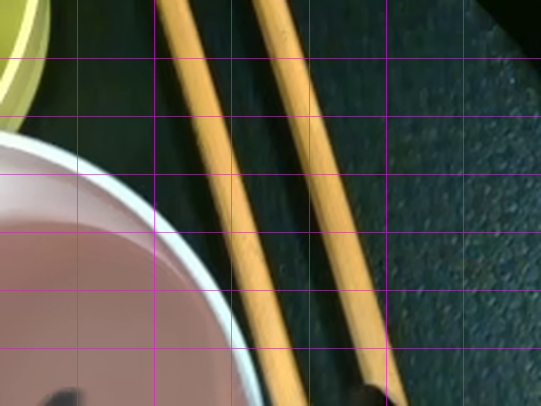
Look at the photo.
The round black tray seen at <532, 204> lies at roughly 170 mm from the camera.
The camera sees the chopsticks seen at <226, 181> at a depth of 166 mm.
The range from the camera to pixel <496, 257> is 169 mm.
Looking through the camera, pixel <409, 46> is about 173 mm away.
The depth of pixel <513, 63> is 172 mm.
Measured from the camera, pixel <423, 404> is 167 mm away.
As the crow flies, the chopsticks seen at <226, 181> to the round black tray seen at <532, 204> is 66 mm.
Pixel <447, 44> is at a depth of 173 mm.
